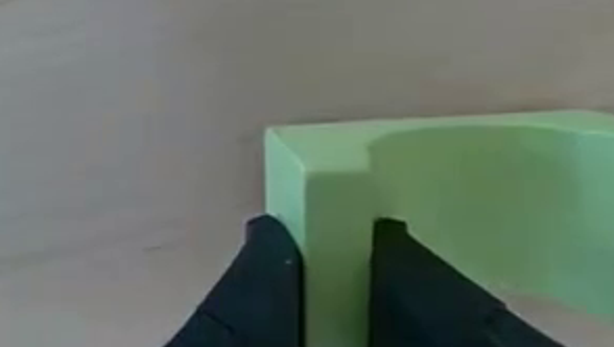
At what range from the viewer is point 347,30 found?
115 mm

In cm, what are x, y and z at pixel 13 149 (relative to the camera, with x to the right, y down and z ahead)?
(-5.1, -0.4, 11.4)

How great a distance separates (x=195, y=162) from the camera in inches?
4.62

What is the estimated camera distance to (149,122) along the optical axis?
115 millimetres

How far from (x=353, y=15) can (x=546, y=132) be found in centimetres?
3.8

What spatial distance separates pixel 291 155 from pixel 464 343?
39 mm

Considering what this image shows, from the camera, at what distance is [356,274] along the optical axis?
0.093 m

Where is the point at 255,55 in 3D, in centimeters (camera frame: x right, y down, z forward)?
(-0.9, -2.0, 11.5)

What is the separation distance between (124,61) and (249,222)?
0.035 meters

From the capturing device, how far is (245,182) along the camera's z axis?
11.9 cm

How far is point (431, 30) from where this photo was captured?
0.117 metres

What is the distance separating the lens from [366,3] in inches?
4.51

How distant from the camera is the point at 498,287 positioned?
0.121 metres

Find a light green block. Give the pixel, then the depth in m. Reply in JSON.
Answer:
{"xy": [504, 226], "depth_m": 0.118}

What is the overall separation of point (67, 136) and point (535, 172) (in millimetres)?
80
